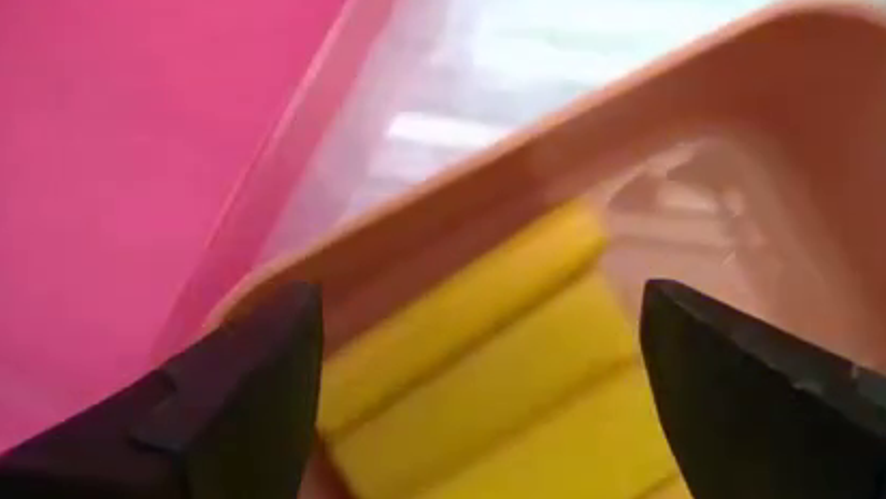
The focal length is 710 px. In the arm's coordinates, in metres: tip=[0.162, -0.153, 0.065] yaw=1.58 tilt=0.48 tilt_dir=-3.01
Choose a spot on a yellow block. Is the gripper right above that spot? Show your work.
Yellow block: pixel (508, 278)
Spot straight below the gripper: (484, 300)
Gap right in the picture ≈ 0.005 m
Gap up in the picture ≈ 0.005 m
Picture right, in the arm's axes = (cos(yaw), sin(yaw)) = (cos(1.58), sin(1.58)) = (-0.009, 1.000)
Picture up, in the arm's axes = (-sin(yaw), cos(yaw)) = (-1.000, -0.009)
Move = gap right × picture right + gap up × picture up = 0.005 × (-0.009, 1.000) + 0.005 × (-1.000, -0.009) = (-0.005, 0.005) m
New position = tip + move = (0.162, -0.153) + (-0.005, 0.005) = (0.157, -0.148) m
Distance to move = √((-0.005)² + 0.005²) = 0.007 m
Lined up (within 0.02 m)? 0.007 < 0.02, so yes
